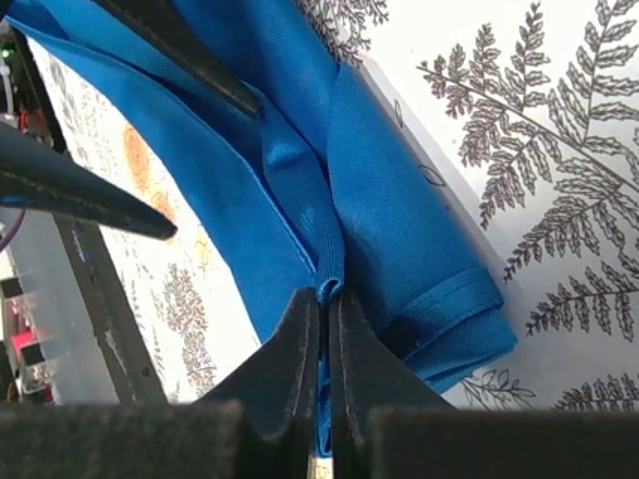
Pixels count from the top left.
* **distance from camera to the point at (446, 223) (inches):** 5
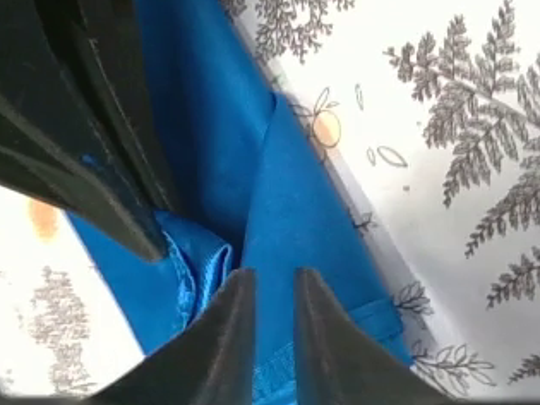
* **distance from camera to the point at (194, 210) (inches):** 8
